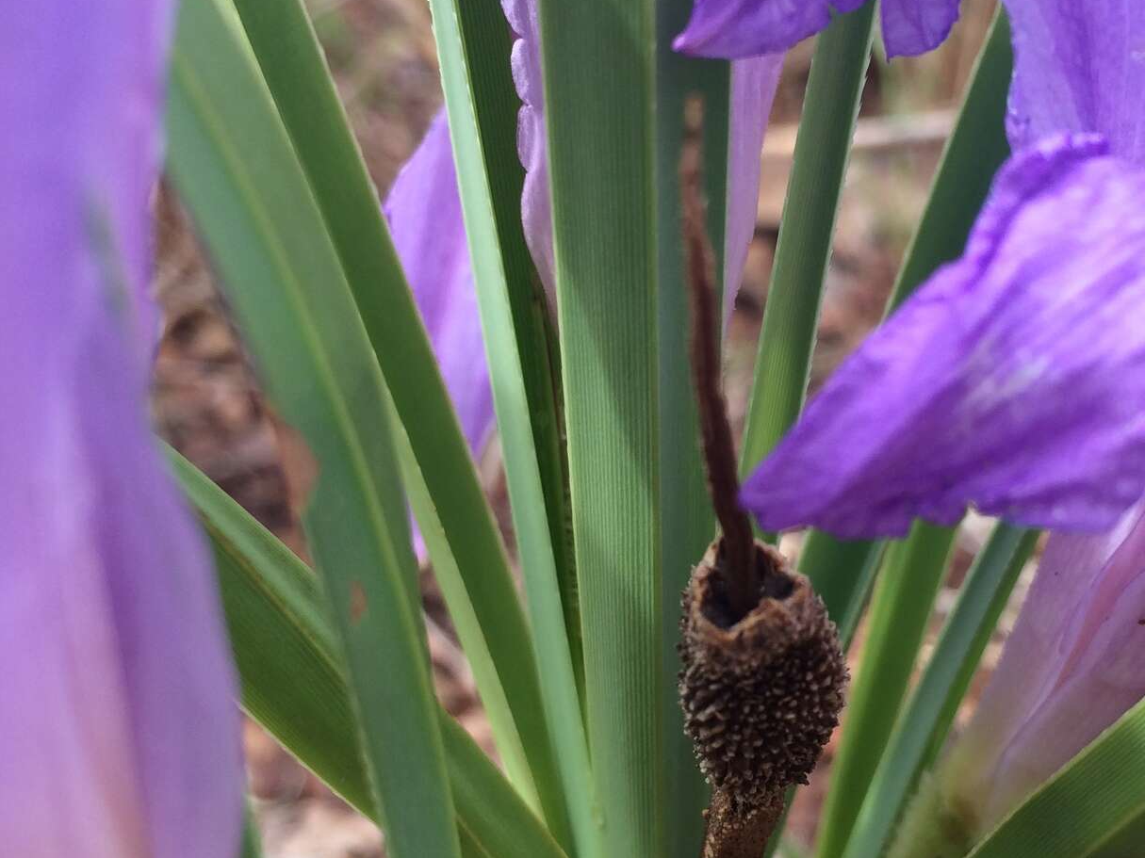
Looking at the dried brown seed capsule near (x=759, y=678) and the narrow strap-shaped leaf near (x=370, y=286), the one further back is the narrow strap-shaped leaf.
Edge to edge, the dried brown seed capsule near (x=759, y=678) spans 1 centimeter.
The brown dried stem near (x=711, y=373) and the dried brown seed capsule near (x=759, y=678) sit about 2 centimeters from each other.
